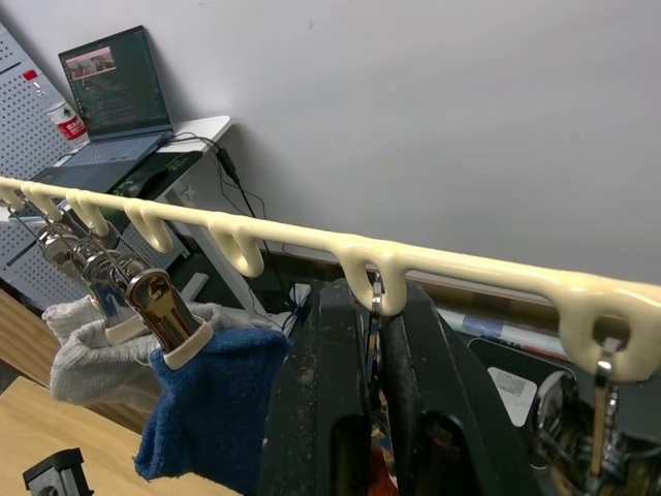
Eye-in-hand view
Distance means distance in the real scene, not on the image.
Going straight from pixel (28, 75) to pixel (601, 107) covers 1.359 metres.
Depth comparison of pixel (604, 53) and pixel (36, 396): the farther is pixel (604, 53).
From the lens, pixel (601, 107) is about 0.615 metres away.
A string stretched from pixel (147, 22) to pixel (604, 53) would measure 0.934 metres.
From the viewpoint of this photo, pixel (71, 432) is 0.421 metres away.
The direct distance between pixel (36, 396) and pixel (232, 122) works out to 0.756 metres.
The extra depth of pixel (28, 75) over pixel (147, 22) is 0.156 metres.
